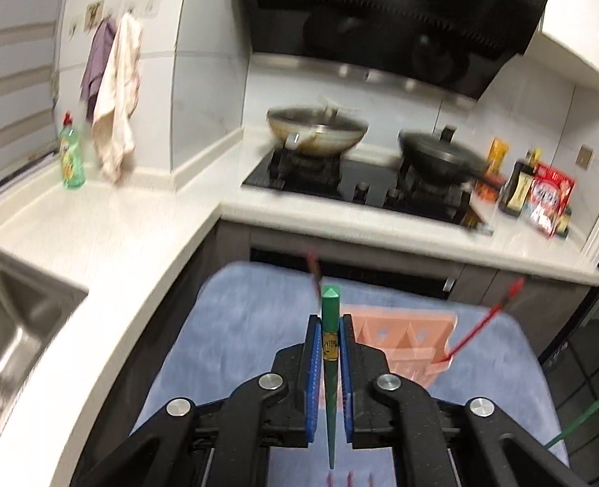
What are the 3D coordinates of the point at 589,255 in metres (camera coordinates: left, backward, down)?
(-1.110, -0.757, 0.046)

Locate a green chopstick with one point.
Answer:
(331,368)

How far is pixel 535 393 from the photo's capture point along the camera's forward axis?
393mm

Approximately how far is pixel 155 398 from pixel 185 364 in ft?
0.248

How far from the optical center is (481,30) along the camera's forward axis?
58.8 cm

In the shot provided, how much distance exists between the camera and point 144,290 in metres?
0.449

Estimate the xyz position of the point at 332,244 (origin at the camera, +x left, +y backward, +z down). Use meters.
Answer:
(-0.084, -0.760, 0.002)

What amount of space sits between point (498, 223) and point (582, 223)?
1.498 ft

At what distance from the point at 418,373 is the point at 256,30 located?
1108 millimetres

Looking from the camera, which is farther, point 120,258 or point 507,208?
point 507,208

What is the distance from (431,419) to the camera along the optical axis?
0.189 ft

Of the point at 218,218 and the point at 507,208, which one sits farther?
the point at 507,208

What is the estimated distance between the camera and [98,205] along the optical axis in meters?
0.649

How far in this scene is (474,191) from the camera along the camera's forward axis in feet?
3.574

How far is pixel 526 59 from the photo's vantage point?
0.826 metres

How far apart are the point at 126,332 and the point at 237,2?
0.972 m

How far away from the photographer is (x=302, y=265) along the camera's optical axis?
0.813 metres

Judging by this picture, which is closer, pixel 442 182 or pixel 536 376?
pixel 536 376
